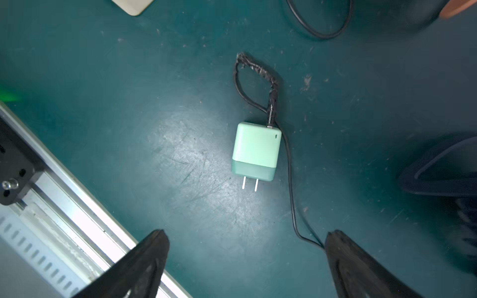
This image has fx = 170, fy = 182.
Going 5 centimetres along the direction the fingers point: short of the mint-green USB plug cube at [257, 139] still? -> Yes.
